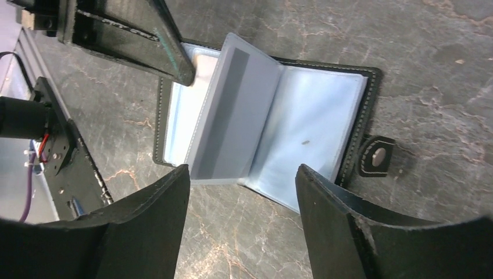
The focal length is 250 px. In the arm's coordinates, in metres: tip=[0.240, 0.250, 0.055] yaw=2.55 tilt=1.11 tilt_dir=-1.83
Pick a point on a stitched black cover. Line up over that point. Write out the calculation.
Stitched black cover: pixel (372, 72)
Spot straight below the gripper: (275, 169)
Offset right in the image ≈ 0.069 m
Offset up in the image ≈ 0.059 m
Image right, in the arm's axes = (cos(yaw), sin(yaw)) = (cos(2.55), sin(2.55)) = (-0.830, 0.558)
Image up, in the arm's axes = (-sin(yaw), cos(yaw)) = (-0.558, -0.830)
Move = offset right × image right + offset up × image up = 0.069 × (-0.830, 0.558) + 0.059 × (-0.558, -0.830) = (-0.090, -0.010) m
Goal = tip + move = (0.240, 0.250) + (-0.090, -0.010) = (0.150, 0.240) m
Length of the move = √((-0.090)² + (-0.010)²) = 0.091 m
Lined up before moving (within 0.02 m)? 0.091 ≥ 0.02, so no
